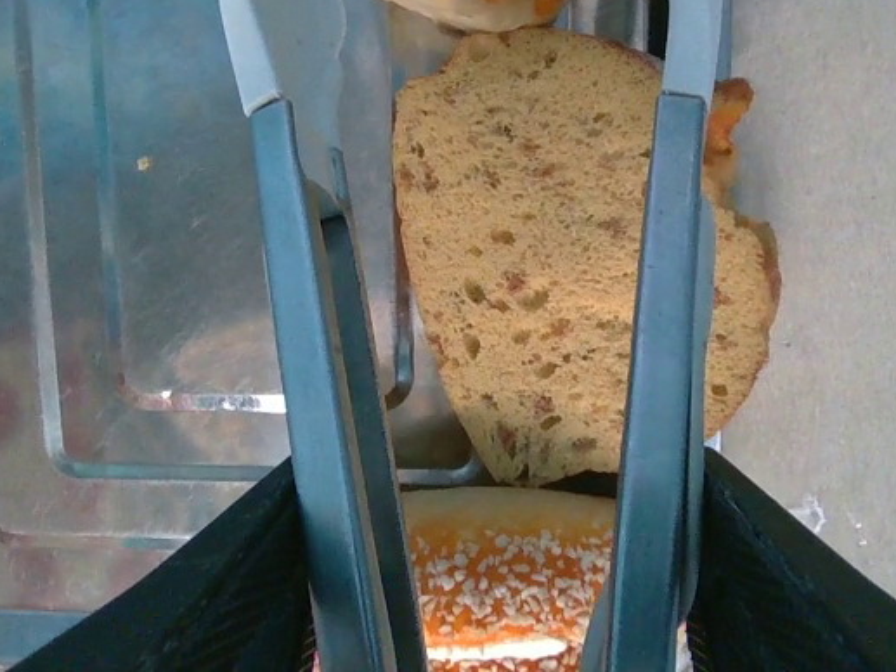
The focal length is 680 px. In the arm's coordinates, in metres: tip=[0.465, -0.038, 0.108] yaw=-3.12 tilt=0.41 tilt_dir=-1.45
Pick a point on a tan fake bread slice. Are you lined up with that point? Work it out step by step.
Tan fake bread slice: pixel (545, 291)
Spot straight below the gripper: (517, 364)
Gap right in the picture: about 0.007 m
Gap up in the picture: about 0.018 m
Picture right, in the arm's axes = (cos(yaw), sin(yaw)) = (cos(-3.12), sin(-3.12)) = (-1.000, -0.022)
Picture up, in the arm's axes = (-sin(yaw), cos(yaw)) = (0.022, -1.000)
Move = gap right * picture right + gap up * picture up = 0.007 * (-1.000, -0.022) + 0.018 * (0.022, -1.000) = (-0.007, -0.018) m
New position = tip + move = (0.465, -0.038) + (-0.007, -0.018) = (0.458, -0.056) m
Distance to move = sqrt((-0.007)^2 + (-0.018)^2) = 0.019 m
Lined up (within 0.02 m)? 0.019 < 0.02, so yes
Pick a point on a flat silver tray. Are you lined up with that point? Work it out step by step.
Flat silver tray: pixel (113, 187)
Spot straight below the gripper: (517, 364)
Gap right in the picture: about -0.117 m
Gap up in the picture: about 0.047 m
Picture right, in the arm's axes = (cos(yaw), sin(yaw)) = (cos(-3.12), sin(-3.12)) = (-1.000, -0.022)
Picture up, in the arm's axes = (-sin(yaw), cos(yaw)) = (0.022, -1.000)
Move = gap right * picture right + gap up * picture up = -0.117 * (-1.000, -0.022) + 0.047 * (0.022, -1.000) = (0.118, -0.044) m
New position = tip + move = (0.465, -0.038) + (0.118, -0.044) = (0.583, -0.082) m
Distance to move = sqrt(0.118^2 + (-0.044)^2) = 0.126 m
Lined up (within 0.02 m)? 0.126 >= 0.02, so no
